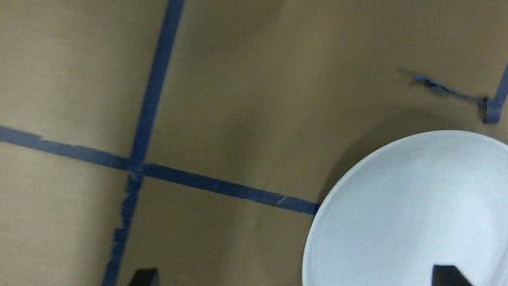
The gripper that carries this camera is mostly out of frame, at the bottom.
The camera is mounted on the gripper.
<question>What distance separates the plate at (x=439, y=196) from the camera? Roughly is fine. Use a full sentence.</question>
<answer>Relative to the camera, the plate at (x=439, y=196) sits at a depth of 34 cm.</answer>
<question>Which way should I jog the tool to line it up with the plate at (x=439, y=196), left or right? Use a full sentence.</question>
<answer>Compared with the jaws, the plate at (x=439, y=196) is off to the right.</answer>
